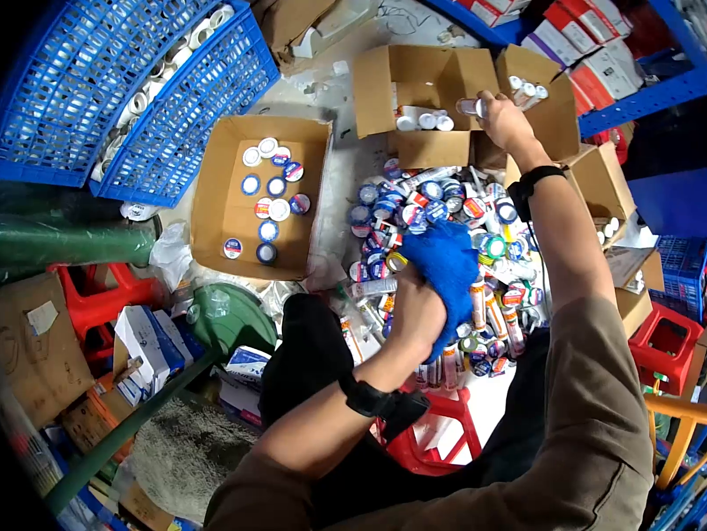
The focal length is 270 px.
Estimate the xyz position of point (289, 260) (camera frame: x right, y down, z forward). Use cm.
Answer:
(-21.1, -1.6, 87.5)

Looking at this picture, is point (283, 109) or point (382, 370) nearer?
point (382, 370)

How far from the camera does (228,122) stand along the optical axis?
71.4 centimetres

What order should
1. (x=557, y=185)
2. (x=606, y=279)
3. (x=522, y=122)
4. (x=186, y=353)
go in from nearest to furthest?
1. (x=606, y=279)
2. (x=557, y=185)
3. (x=522, y=122)
4. (x=186, y=353)

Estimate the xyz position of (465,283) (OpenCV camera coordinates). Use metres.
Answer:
(0.121, 0.020, 0.278)

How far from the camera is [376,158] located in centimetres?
85.8

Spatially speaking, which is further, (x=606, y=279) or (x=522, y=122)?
(x=522, y=122)

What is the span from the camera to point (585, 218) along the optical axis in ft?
0.774

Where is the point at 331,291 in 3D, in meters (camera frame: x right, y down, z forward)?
(-0.075, 0.087, 0.910)

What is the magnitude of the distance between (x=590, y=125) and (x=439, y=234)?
3.329 feet

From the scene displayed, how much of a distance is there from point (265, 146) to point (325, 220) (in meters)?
0.334

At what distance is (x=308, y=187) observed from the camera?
0.867 meters

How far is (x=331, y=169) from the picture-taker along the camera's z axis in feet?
2.865

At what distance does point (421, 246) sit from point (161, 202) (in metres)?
1.004

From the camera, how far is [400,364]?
272 millimetres

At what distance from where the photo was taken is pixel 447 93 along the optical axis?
773mm

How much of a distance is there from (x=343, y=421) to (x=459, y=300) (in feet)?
0.595

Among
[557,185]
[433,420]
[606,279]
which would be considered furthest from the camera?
[433,420]

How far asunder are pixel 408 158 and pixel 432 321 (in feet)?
1.715

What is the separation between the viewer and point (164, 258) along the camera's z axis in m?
0.841

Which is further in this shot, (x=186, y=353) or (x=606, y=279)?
(x=186, y=353)

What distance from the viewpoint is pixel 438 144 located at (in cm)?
62.8

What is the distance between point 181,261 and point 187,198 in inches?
10.12
